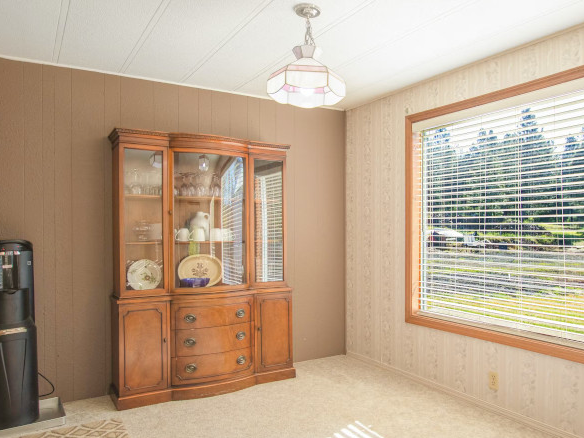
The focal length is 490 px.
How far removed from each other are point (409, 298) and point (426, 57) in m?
1.96

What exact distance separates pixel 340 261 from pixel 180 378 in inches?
77.5

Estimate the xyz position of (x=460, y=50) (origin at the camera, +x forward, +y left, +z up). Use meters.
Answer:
(3.29, -1.17, 1.17)

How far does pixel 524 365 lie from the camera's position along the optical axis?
3.13m

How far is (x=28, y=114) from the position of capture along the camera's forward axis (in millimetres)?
3703

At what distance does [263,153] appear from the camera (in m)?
4.19

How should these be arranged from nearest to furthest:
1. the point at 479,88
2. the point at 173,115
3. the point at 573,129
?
the point at 573,129 → the point at 479,88 → the point at 173,115

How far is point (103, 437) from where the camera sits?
3.11 m

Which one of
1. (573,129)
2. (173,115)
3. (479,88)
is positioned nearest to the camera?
(573,129)

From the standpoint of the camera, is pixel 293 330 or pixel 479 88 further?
pixel 293 330

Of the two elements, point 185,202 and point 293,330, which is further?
point 293,330

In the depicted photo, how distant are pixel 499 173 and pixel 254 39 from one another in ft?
6.32

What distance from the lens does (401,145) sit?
4240mm

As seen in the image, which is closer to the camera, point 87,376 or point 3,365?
point 3,365

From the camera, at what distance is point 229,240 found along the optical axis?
4.04 m

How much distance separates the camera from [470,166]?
362 cm

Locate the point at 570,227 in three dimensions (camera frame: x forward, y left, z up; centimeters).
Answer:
(291, -173, -5)

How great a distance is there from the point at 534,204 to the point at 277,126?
2464mm

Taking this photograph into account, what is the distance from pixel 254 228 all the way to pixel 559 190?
2.34 metres

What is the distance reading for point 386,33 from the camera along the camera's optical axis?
9.96ft

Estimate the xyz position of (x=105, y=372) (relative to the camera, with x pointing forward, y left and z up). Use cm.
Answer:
(391, 146, -121)

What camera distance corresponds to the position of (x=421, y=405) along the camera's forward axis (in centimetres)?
350

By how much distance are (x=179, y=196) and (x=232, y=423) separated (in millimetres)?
1734
